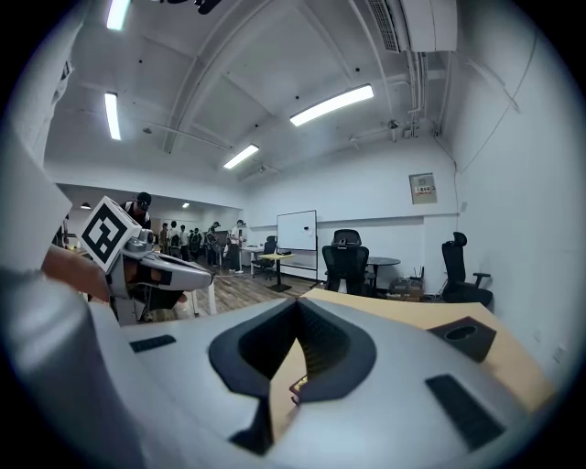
Prompt: If you stretched a string from the spot at 387,206 straight to the spot at 225,164, how long would it be? Answer in feet. Reply in plain English.
Response: The distance is about 11.9 ft.

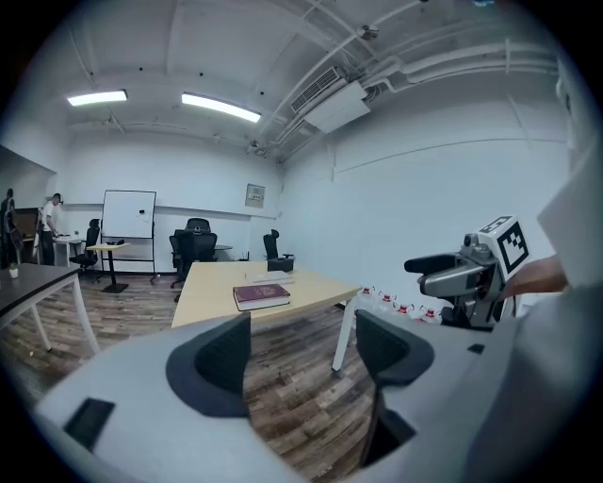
Prompt: If you stretched a string from the red book at pixel 262,296 straight to the spot at 427,208, how long would it be? Answer in feet. Reply in plain English.
Response: The distance is about 5.5 ft.

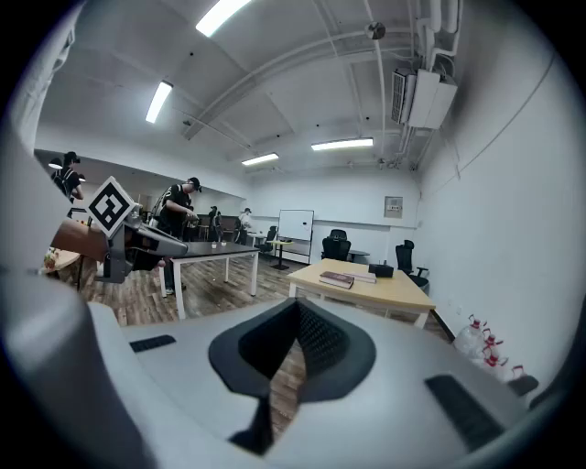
Prompt: If you stretched a string from the spot at 320,201 straight to the red book at pixel 336,280, how long would it be? Answer in feet. Reply in plain English.
Response: The distance is about 11.3 ft.

